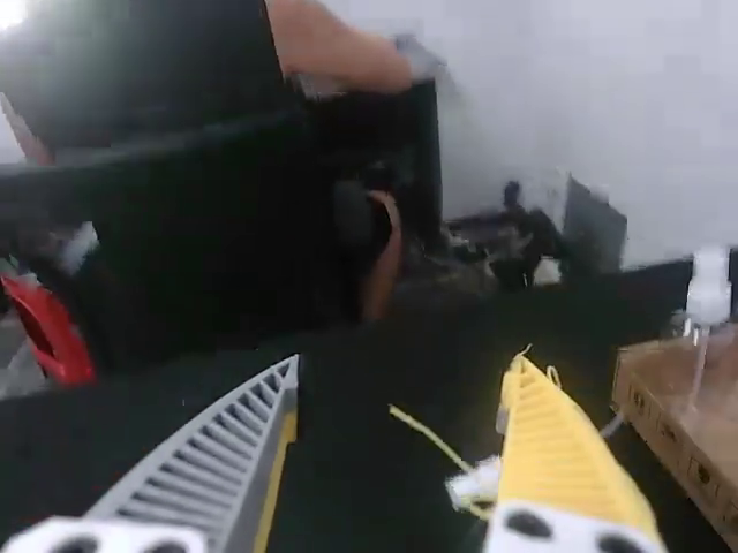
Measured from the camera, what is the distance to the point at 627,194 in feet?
4.238

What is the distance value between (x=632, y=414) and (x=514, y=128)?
1464 mm

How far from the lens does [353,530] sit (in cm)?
36.1

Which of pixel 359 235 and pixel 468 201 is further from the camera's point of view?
pixel 468 201

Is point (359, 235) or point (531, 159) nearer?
point (359, 235)

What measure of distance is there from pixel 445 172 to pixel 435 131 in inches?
6.74

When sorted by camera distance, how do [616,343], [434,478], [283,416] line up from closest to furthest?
[283,416] < [434,478] < [616,343]

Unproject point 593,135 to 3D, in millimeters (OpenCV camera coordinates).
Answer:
(617, -350, 1364)

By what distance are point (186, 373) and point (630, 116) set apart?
1.137 m

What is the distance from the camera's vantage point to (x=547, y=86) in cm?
152.7

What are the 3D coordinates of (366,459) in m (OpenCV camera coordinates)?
(0.009, 0.147, 0.408)

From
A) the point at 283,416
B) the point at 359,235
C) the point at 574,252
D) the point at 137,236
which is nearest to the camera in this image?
the point at 283,416

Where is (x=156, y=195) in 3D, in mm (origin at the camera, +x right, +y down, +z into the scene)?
(-262, -99, 694)

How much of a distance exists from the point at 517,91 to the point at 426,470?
1501 mm

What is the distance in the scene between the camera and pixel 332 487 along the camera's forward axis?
1.284 feet

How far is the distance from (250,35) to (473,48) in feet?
3.657

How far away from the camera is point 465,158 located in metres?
1.801

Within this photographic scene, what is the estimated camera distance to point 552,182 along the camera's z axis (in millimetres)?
1643

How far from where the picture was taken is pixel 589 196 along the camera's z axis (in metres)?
1.460

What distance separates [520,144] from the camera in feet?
5.692

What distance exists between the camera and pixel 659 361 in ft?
1.242

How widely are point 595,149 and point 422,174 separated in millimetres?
574

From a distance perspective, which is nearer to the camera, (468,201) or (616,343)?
(616,343)
